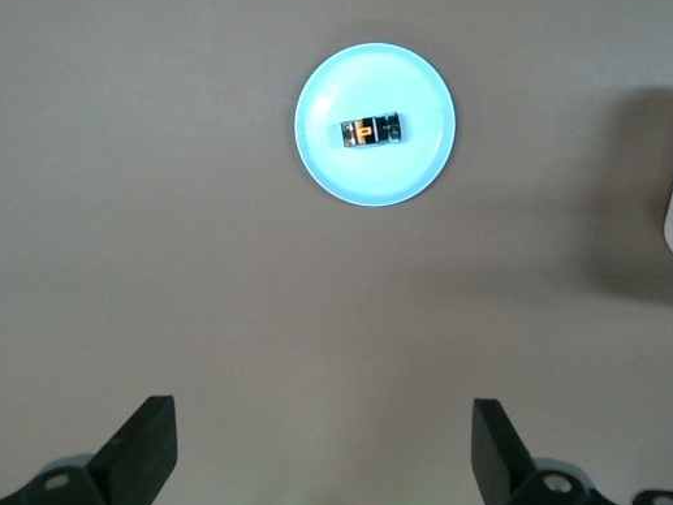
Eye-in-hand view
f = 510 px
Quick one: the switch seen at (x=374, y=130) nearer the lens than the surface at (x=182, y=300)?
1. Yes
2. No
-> 1
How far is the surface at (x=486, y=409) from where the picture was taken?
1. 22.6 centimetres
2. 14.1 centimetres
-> 2
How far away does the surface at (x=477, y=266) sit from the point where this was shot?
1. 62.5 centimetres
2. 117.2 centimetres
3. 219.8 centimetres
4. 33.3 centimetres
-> 1
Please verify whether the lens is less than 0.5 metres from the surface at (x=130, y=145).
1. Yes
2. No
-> 2
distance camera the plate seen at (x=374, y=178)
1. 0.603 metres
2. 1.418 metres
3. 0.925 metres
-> 1
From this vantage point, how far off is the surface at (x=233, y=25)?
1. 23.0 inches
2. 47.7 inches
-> 1
